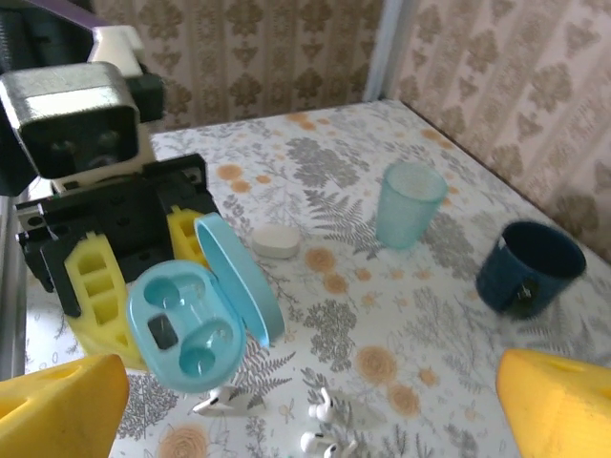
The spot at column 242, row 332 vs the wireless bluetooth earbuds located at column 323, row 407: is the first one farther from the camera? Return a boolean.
false
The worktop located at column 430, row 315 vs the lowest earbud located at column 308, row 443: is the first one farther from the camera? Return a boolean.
true
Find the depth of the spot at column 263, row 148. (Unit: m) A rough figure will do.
about 0.64 m
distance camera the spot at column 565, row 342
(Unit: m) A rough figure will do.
about 0.42 m
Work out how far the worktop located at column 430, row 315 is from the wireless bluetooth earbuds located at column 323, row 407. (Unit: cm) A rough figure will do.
about 17 cm
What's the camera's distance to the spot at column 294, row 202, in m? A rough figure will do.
about 0.55 m
